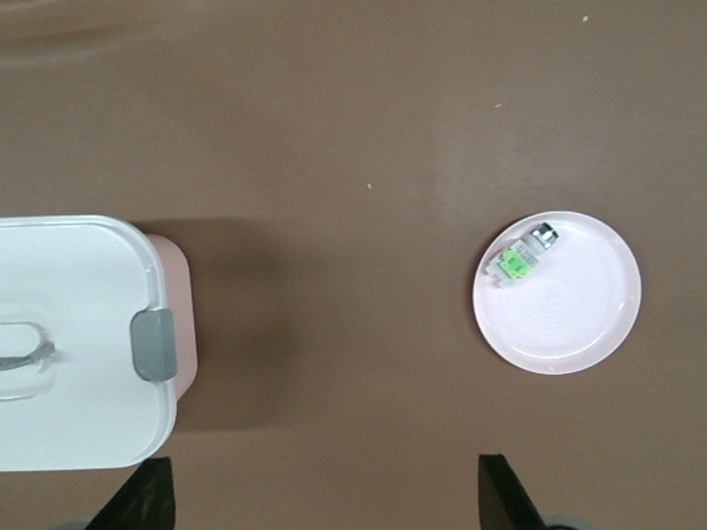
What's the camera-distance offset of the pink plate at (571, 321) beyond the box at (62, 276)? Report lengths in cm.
12.0 centimetres
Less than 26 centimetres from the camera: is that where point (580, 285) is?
no
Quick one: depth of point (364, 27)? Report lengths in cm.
57.8 centimetres
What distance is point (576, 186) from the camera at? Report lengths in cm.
57.7 centimetres
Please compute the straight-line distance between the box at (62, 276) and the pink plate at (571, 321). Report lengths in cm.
53.0 centimetres
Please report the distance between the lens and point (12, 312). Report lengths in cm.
47.7 centimetres
